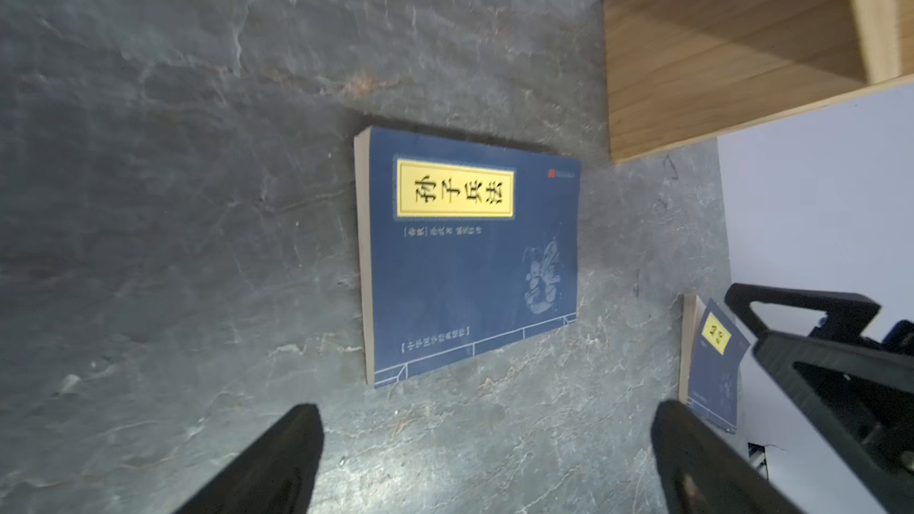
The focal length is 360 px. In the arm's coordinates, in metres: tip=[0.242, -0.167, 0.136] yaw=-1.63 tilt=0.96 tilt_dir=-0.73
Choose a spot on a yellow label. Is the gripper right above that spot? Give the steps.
Yellow label: pixel (436, 189)
Where the gripper would land: (315, 374)
Gap right in the image ≈ 0.055 m
Gap up in the image ≈ 0.096 m
Image right, in the arm's axes = (cos(yaw), sin(yaw)) = (cos(-1.63), sin(-1.63)) = (-0.059, -0.998)
Image up, in the arm's axes = (-sin(yaw), cos(yaw)) = (0.998, -0.059)
Move = gap right × image right + gap up × image up = 0.055 × (-0.059, -0.998) + 0.096 × (0.998, -0.059) = (0.093, -0.061) m
New position = tip + move = (0.242, -0.167) + (0.093, -0.061) = (0.335, -0.228) m
Length of the move = √(0.093² + (-0.061)²) = 0.111 m
Lined up (within 0.02 m)? 0.111 ≥ 0.02, so no
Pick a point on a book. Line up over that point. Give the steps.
Book: pixel (468, 212)
Where the gripper would land: (315, 374)
Gap right in the image ≈ 0.082 m
Gap up in the image ≈ 0.087 m
Image right, in the arm's axes = (cos(yaw), sin(yaw)) = (cos(-1.63), sin(-1.63)) = (-0.059, -0.998)
Image up, in the arm's axes = (-sin(yaw), cos(yaw)) = (0.998, -0.059)
Move = gap right × image right + gap up × image up = 0.082 × (-0.059, -0.998) + 0.087 × (0.998, -0.059) = (0.082, -0.087) m
New position = tip + move = (0.242, -0.167) + (0.082, -0.087) = (0.324, -0.254) m
Length of the move = √(0.082² + (-0.087)²) = 0.120 m
Lined up already (within 0.02 m)? 0.120 ≥ 0.02, so no
